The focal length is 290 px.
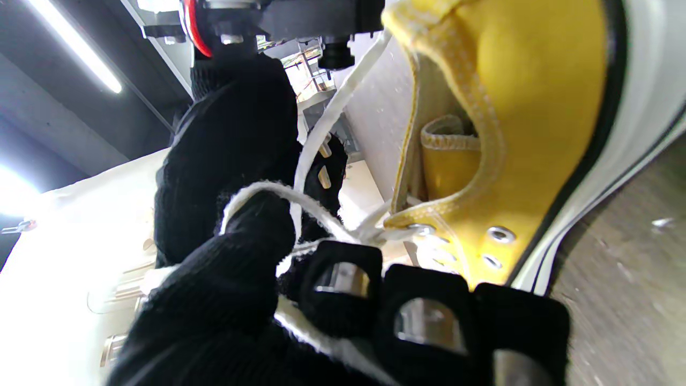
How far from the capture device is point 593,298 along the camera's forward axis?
122 mm

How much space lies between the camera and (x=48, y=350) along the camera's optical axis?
60.8 centimetres

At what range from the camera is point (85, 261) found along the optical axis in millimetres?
714

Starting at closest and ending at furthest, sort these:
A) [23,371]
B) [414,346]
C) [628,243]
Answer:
[414,346] < [628,243] < [23,371]

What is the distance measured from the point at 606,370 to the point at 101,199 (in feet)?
3.44

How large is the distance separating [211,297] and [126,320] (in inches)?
28.15

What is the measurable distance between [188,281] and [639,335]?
0.498 ft

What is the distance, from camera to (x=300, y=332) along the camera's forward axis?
6.9 cm

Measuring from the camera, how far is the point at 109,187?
84.8 centimetres

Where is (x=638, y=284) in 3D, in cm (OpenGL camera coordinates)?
(10.5, -2.6, -9.9)

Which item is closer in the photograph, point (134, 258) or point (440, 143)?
point (440, 143)

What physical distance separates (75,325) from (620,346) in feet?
2.86

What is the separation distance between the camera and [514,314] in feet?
0.21

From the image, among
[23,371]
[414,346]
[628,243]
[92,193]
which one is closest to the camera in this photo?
[414,346]

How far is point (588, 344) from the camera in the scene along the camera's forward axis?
0.13 m

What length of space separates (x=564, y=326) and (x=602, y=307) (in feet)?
0.27

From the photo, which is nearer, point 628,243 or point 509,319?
point 509,319

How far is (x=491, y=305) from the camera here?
6.5 cm

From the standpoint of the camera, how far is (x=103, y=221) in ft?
2.55

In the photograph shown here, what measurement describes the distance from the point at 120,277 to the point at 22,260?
0.35m

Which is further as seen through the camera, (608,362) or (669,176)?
(608,362)

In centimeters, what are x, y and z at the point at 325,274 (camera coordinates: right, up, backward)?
(-0.2, -1.7, -7.5)

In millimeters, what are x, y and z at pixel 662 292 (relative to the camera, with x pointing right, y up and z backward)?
(106, -27, -91)
